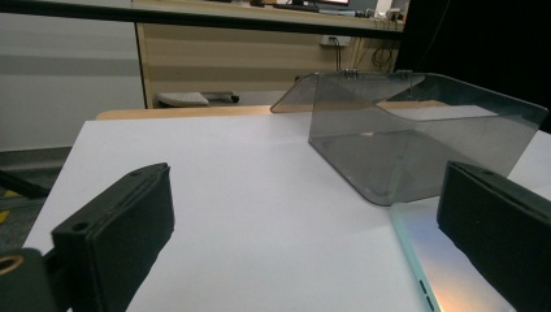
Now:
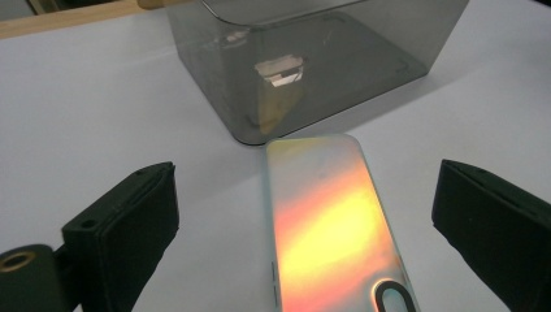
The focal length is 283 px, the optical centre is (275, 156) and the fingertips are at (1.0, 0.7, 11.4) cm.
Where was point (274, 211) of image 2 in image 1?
[413, 247]
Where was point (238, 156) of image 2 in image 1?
[370, 212]
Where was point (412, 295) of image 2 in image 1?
out of view
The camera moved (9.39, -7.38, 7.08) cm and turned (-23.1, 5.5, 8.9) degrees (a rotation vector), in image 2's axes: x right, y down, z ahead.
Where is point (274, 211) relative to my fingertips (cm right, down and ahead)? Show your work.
In image 1: (413, 247)
Lens distortion: small
With the camera's turn undone = (413, 247) rotated by (23.1, -5.5, -8.9) degrees = (380, 110)
Shift in x = 380 - 274 = 106 px
Pixels from centre = 380 - 275 = 105 px
Depth = (focal length · move right - pixels from centre · move ahead) / shift = (283 · 9.39 - 105 · 7.08) / 106 = (2657.37 - 743.4) / 106 = 1913.97 / 106 = 18.1 cm
Right of the camera = (x - centre x) · depth / focal length = (274 - 275) · 18.1 / 283 = -0.1 cm
Down from the camera = (y - centre y) · depth / focal length = (211 - 156) · 18.1 / 283 = 3.5 cm
From the fingertips = (right, down, depth) - fingertips = (-0.1, 3.5, 18.1) - (1.0, 0.7, 11.4) = (-1.1, 2.8, 6.7) cm
If I closed now, would that point be between the fingertips? no
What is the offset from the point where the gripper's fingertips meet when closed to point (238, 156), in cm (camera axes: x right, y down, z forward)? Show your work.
In image 1: (370, 212)
Lens distortion: small
With the camera's turn undone = (370, 212) rotated by (23.1, -5.5, -8.9) degrees = (340, 84)
Shift in x = 340 - 238 = 102 px
Pixels from centre = 340 - 275 = 65 px
Depth = (focal length · move right - pixels from centre · move ahead) / shift = (283 · 9.39 - 65 · 7.08) / 102 = (2657.37 - 460.2) / 102 = 2197.17 / 102 = 21.5 cm
Right of the camera = (x - centre x) · depth / focal length = (238 - 275) · 21.5 / 283 = -2.8 cm
Down from the camera = (y - centre y) · depth / focal length = (156 - 156) · 21.5 / 283 = 0.0 cm
From the fingertips = (right, down, depth) - fingertips = (-2.8, 0.0, 21.5) - (1.0, 0.7, 11.4) = (-3.8, -0.7, 10.1) cm
If I closed now, would that point be between the fingertips? no
